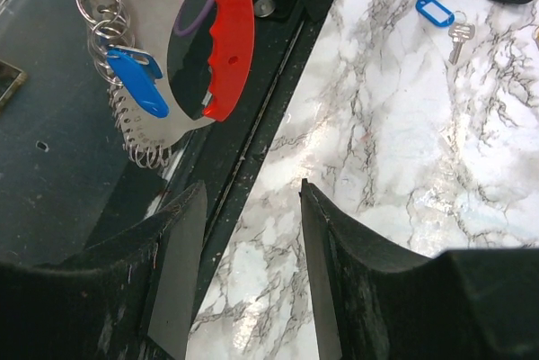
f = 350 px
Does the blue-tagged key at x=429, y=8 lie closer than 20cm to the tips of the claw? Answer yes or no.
No.
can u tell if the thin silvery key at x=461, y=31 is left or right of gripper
Right.
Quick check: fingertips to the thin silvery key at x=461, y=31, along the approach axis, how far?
About 25.1cm, forward only.
